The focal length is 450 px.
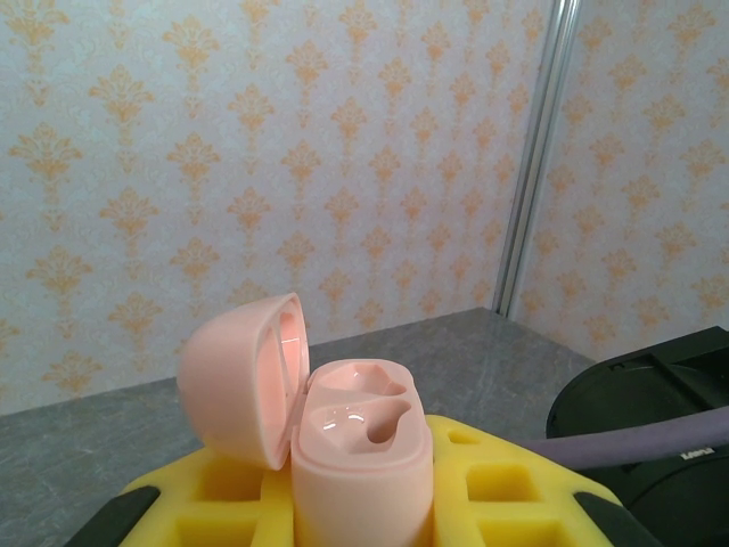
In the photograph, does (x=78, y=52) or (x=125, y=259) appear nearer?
(x=78, y=52)

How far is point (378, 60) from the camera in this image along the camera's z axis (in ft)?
2.038

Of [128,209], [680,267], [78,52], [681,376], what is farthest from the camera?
[680,267]

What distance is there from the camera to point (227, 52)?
1.667 feet

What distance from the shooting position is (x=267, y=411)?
6.3cm

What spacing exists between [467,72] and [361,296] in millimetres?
401

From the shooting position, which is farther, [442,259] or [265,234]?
[442,259]

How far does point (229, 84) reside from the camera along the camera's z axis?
1.708ft

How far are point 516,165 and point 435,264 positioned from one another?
0.841 feet

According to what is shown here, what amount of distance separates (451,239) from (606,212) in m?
0.269

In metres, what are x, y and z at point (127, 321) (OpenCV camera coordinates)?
(-0.280, 0.057, 0.537)

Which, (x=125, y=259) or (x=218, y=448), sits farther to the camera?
(x=125, y=259)

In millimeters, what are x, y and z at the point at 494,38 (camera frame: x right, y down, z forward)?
(223, -387, 728)

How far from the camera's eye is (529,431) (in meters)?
0.555

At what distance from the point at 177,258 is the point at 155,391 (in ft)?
0.555

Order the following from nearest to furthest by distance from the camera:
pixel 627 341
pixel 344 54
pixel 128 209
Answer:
pixel 128 209 → pixel 344 54 → pixel 627 341

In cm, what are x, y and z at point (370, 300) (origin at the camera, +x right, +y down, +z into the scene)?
(2.0, 4.3, 75.7)

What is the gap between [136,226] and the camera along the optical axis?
0.510 m

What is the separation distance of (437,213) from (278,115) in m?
0.338

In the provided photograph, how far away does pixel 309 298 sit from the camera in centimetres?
68.2

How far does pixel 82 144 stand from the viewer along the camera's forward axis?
17.99 inches

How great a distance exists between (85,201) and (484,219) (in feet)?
2.162

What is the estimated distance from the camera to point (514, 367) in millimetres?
709
